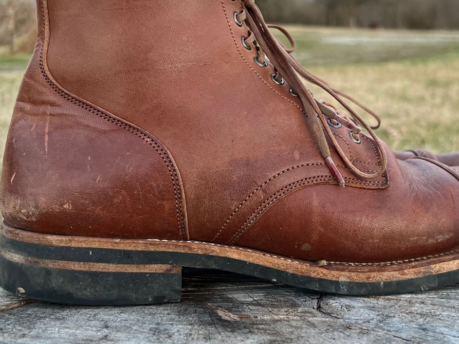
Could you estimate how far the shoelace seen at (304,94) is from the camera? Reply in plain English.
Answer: The camera sees the shoelace seen at (304,94) at a depth of 0.457 m.
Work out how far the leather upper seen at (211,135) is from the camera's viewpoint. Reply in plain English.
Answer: In this image, the depth of the leather upper seen at (211,135) is roughly 0.440 m.
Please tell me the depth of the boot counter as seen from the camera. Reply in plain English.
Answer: The camera sees the boot counter at a depth of 0.431 m.
